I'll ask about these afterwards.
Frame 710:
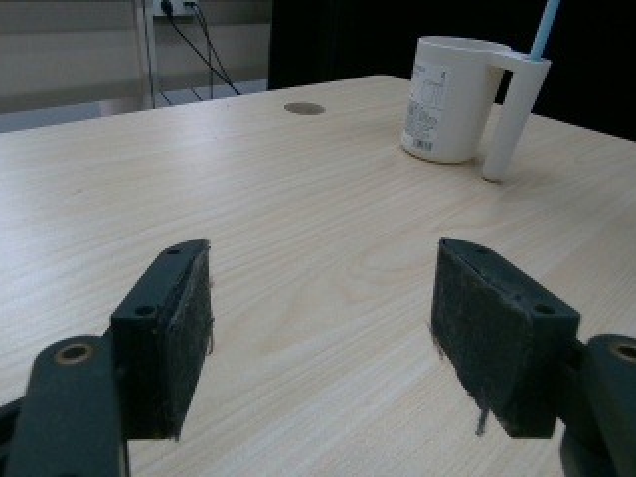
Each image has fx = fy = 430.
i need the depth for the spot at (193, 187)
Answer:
About 12.4 inches
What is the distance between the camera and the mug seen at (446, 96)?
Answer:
About 14.3 inches
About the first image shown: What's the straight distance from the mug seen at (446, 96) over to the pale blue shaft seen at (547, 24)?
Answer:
About 3.3 inches
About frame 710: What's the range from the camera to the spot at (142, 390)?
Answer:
About 2.7 inches
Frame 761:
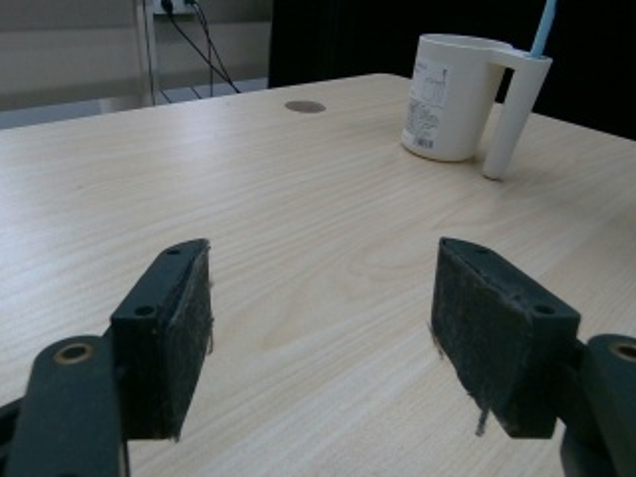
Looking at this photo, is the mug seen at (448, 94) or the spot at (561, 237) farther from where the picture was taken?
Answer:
The mug seen at (448, 94)
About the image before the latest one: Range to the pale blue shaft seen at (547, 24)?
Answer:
About 12.1 inches
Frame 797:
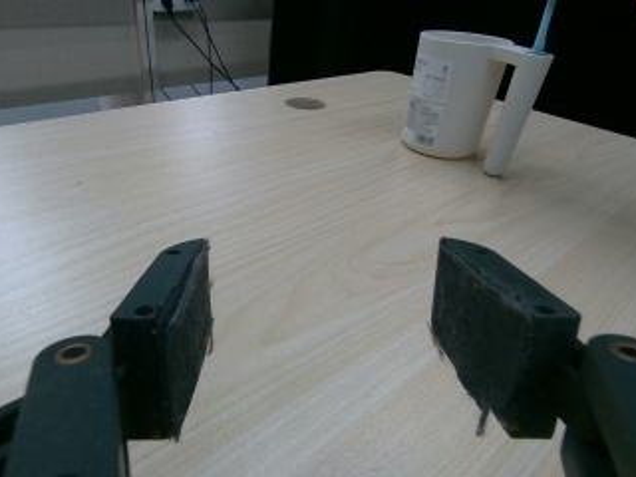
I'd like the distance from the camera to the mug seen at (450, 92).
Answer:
About 14.2 inches
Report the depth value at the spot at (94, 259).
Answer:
About 8.9 inches
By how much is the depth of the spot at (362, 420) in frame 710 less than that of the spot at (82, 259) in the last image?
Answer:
2.2 inches
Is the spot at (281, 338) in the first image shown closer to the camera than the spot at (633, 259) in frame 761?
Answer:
Yes
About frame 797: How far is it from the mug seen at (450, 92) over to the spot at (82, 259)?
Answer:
About 11.9 inches
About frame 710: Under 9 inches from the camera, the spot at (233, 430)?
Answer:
Yes
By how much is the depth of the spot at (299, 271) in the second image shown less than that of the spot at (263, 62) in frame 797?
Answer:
61.9 inches
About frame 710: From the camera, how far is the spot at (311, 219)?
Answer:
About 11.5 inches
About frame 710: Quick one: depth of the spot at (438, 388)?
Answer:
About 7.3 inches
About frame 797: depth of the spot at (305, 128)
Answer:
About 17.2 inches
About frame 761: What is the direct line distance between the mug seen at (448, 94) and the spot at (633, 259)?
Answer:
About 7.0 inches
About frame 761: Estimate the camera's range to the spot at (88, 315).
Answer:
About 7.7 inches
